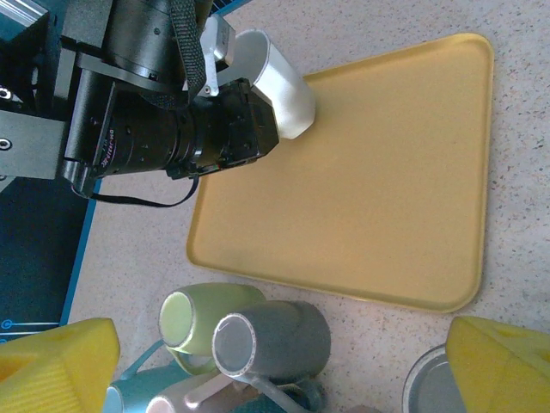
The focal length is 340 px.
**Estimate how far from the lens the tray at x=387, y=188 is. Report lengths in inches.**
13.5 in

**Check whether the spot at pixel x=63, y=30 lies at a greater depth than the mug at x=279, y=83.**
no

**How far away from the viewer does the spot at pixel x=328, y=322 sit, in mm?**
348 mm

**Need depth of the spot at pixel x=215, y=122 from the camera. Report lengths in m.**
0.257 m

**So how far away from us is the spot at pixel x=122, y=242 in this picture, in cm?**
64.2 cm

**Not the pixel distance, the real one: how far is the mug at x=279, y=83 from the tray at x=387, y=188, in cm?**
15.3 cm

